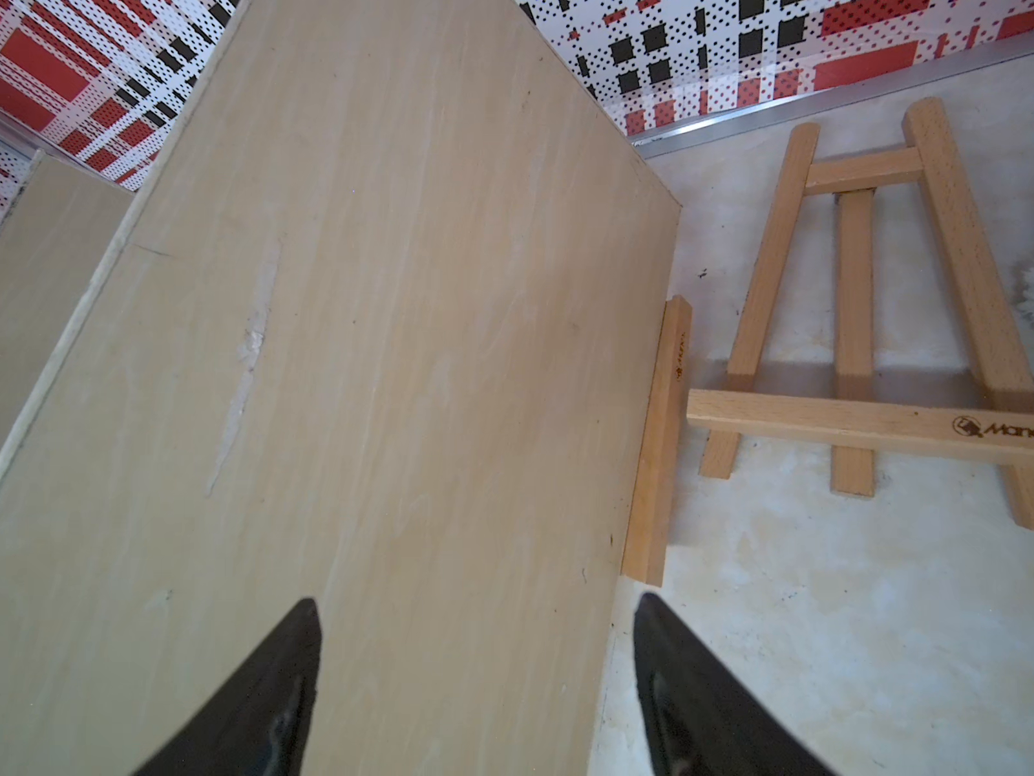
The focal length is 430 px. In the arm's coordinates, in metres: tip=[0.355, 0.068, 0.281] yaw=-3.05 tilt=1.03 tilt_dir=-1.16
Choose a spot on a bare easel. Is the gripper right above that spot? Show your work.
Bare easel: pixel (850, 322)
Spot straight below the gripper: (648, 633)
Gap right in the picture ≈ 0.169 m
Gap up in the picture ≈ 0.180 m
Picture right, in the arm's axes = (cos(yaw), sin(yaw)) = (cos(-3.05), sin(-3.05)) = (-0.996, -0.091)
Picture up, in the arm's axes = (-sin(yaw), cos(yaw)) = (0.091, -0.996)
Move = gap right × picture right + gap up × picture up = 0.169 × (-0.996, -0.091) + 0.180 × (0.091, -0.996) = (-0.152, -0.195) m
New position = tip + move = (0.355, 0.068) + (-0.152, -0.195) = (0.203, -0.127) m
Distance to move = √((-0.152)² + (-0.195)²) = 0.247 m
Lined up (within 0.02 m)? 0.247 ≥ 0.02, so no
